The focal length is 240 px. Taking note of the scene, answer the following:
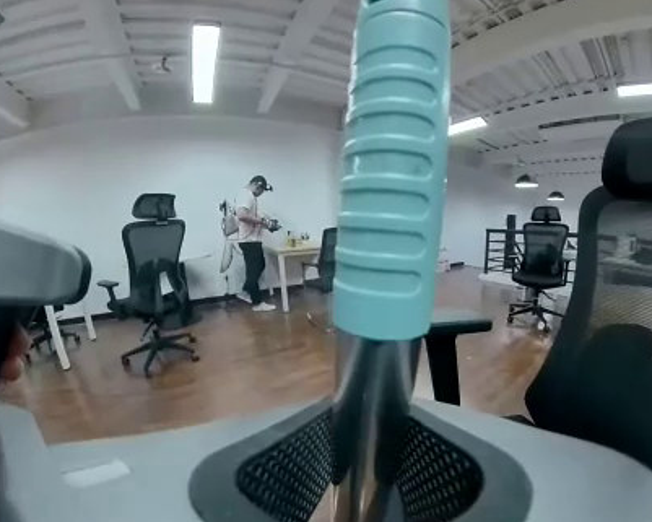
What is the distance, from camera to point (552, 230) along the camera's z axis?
6.270 feet

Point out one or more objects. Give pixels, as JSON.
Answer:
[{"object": "pole", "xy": [366, 420]}, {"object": "grip", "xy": [394, 142]}]

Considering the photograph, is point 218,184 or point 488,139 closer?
point 218,184

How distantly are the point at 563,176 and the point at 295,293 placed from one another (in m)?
6.11

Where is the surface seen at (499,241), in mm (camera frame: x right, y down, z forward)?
(3356, -433, 4027)

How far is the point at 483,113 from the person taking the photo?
10.484 feet

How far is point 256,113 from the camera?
126.15 inches

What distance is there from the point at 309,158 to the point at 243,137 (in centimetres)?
100.3

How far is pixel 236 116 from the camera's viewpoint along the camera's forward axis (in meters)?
3.11

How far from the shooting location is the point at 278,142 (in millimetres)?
3405

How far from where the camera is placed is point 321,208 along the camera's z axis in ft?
12.50

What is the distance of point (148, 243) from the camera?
1.54m

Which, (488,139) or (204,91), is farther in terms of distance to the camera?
(488,139)

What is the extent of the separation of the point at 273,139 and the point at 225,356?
2916 mm

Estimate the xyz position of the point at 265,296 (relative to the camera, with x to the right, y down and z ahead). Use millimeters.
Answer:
(-882, 512, 3550)

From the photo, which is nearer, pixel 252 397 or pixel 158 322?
pixel 252 397

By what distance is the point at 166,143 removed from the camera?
110.22 inches

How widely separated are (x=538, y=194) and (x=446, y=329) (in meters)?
6.46
